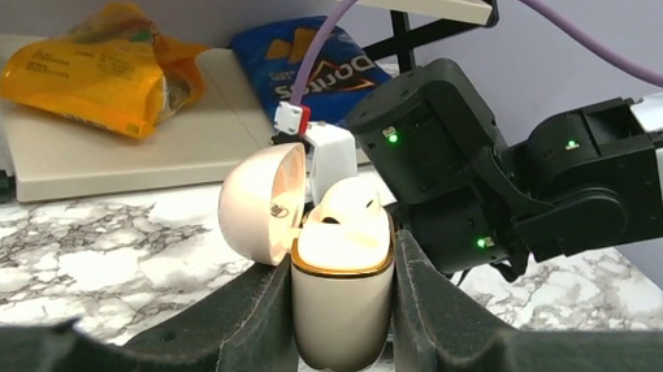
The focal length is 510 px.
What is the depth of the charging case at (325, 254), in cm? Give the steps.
Physical size ≈ 5.1 cm
Edge pixels: (259, 152), (384, 344)
Size in the image = √((384 − 259)² + (344 − 152)²) = 229 px
Depth = focal length × physical size ÷ size in the image = 510 × 5.1 ÷ 229 = 11.4 cm
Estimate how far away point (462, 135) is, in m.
0.27
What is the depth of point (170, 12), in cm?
65.4
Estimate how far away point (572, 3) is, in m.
0.81
